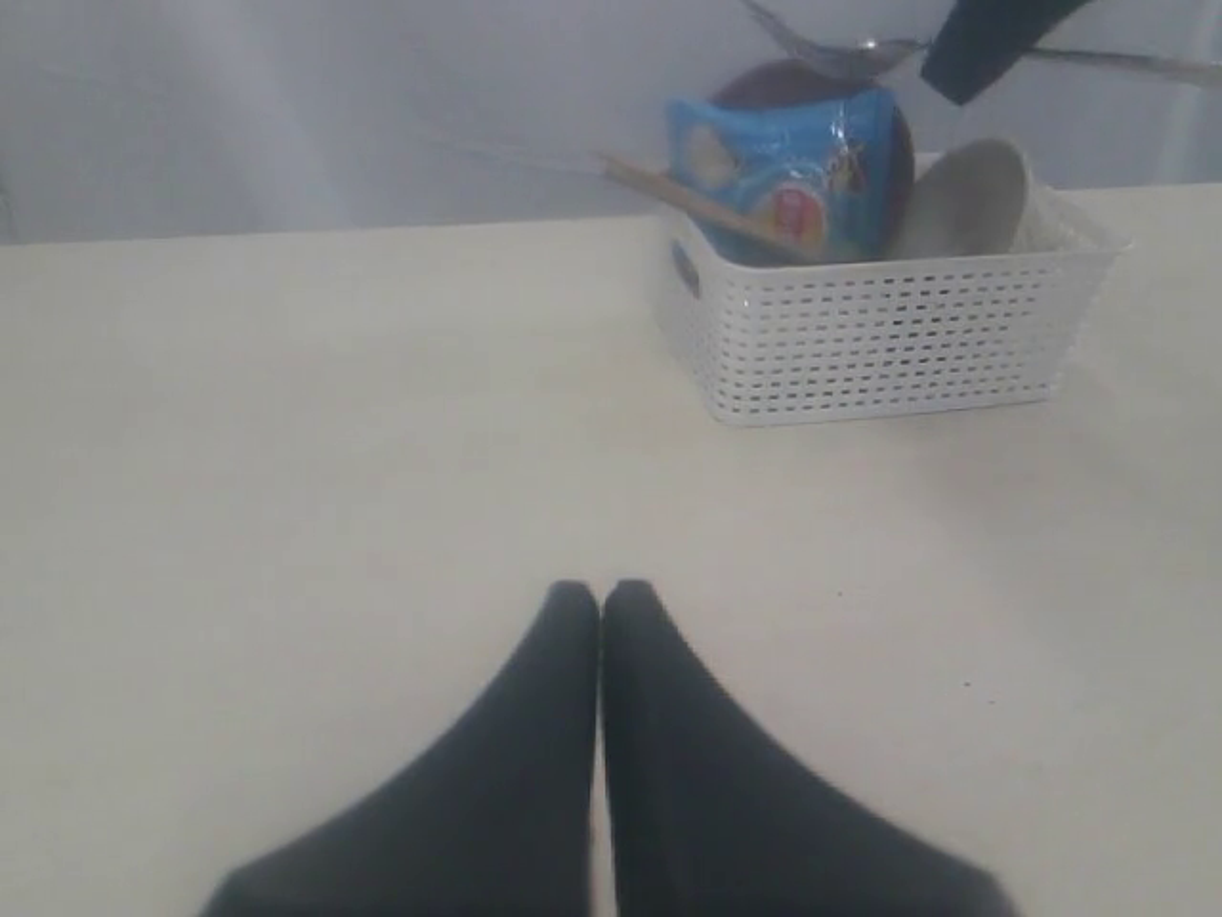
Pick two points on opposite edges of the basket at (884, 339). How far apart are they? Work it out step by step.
True size ≈ 22.6 cm
Opposite edges: (658, 322), (1097, 295)
Size in the image = √((1097 - 658)² + (322 - 295)²) = 440 px
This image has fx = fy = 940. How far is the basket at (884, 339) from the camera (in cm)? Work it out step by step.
Depth = focal length × true size / size in the image = 940 × 22.6 / 440 = 48.3 cm
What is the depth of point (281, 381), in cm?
48.8
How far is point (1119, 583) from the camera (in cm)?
38.9
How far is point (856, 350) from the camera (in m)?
0.45
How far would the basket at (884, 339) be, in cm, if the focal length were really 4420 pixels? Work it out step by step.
Depth = focal length × true size / size in the image = 4420 × 22.6 / 440 = 227.0 cm
